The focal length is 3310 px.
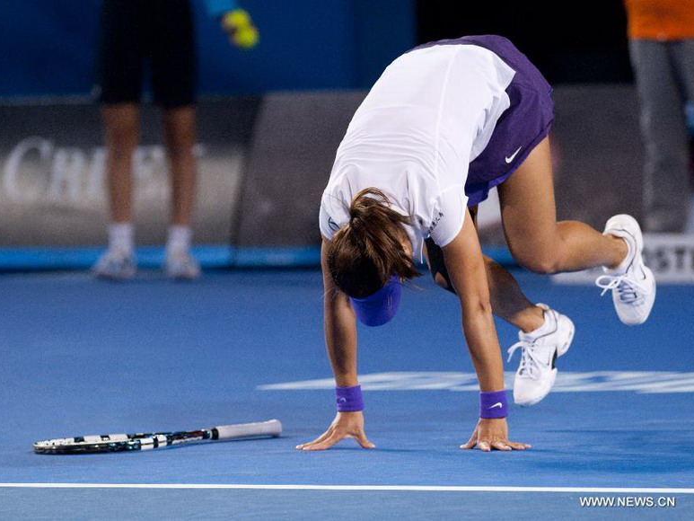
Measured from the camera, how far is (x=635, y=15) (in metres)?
18.2

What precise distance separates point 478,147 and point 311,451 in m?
1.19

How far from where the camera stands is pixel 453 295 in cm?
1809

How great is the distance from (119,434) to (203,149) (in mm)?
11499

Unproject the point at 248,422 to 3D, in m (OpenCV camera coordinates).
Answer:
(-0.32, 0.52, 10.55)

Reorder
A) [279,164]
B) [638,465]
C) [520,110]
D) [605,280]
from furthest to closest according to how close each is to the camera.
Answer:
[279,164] → [605,280] → [520,110] → [638,465]

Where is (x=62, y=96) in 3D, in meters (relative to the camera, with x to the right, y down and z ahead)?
(-2.02, -1.17, 23.52)

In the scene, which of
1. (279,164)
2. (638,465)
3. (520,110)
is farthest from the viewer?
(279,164)

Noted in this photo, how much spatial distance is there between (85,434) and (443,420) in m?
1.16

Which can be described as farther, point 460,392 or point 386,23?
point 386,23

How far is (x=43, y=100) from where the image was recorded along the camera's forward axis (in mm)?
21625

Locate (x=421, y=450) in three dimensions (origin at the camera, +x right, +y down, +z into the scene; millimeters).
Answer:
(212, 540, 9406)

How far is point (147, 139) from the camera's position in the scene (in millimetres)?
21391

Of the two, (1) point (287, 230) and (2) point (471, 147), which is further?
(1) point (287, 230)

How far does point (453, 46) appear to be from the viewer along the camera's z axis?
1036cm

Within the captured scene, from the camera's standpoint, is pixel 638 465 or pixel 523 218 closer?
pixel 638 465

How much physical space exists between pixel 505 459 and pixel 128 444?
1.14 meters

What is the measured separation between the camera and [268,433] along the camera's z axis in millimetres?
9922

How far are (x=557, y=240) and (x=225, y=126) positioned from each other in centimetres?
1057

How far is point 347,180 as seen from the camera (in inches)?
362

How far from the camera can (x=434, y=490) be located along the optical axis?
26.7 feet

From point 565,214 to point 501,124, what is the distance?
32.5ft

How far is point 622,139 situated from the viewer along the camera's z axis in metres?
20.1
